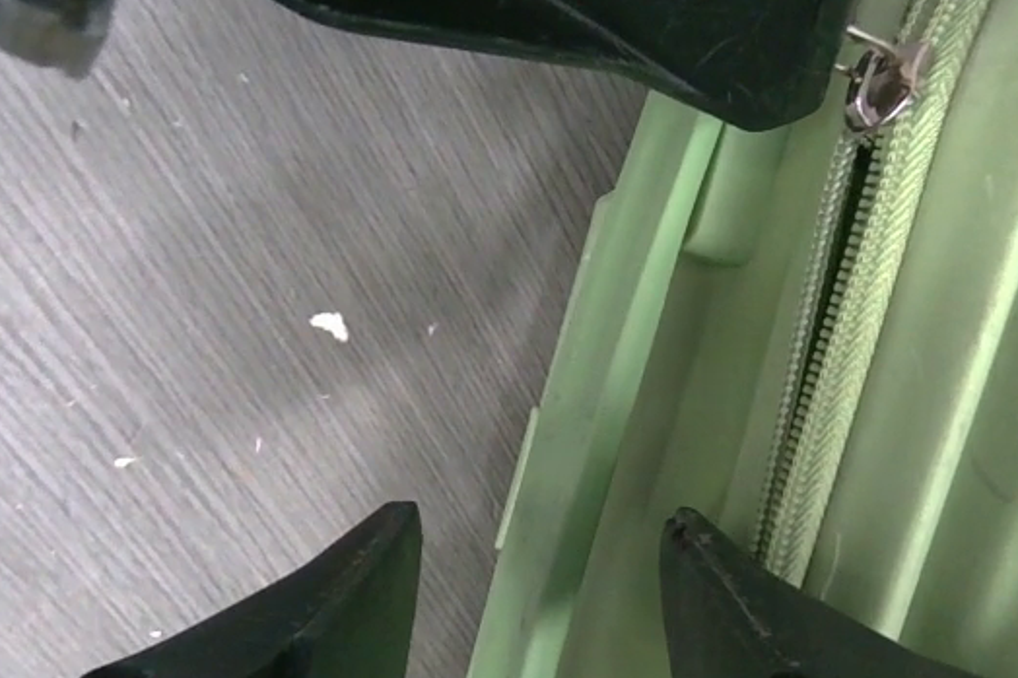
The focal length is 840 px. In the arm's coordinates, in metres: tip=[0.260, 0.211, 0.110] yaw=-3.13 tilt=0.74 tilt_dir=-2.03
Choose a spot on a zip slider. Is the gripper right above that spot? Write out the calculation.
Zip slider: at (890, 68)
Going straight down, the gripper lands at: (407, 411)
Gap right in the picture ≈ 0.041 m
Gap up in the picture ≈ 0.073 m
Picture right, in the arm's axes = (cos(yaw), sin(yaw)) = (cos(-3.13), sin(-3.13)) = (-1.000, -0.012)
Picture up, in the arm's axes = (-sin(yaw), cos(yaw)) = (0.012, -1.000)
Move = gap right · picture right + gap up · picture up = 0.041 · (-1.000, -0.012) + 0.073 · (0.012, -1.000) = (-0.040, -0.073) m
New position = tip + move = (0.260, 0.211) + (-0.040, -0.073) = (0.220, 0.138) m
Distance to move = √((-0.040)² + (-0.073)²) = 0.083 m
Lined up (within 0.02 m)? 0.083 ≥ 0.02, so no
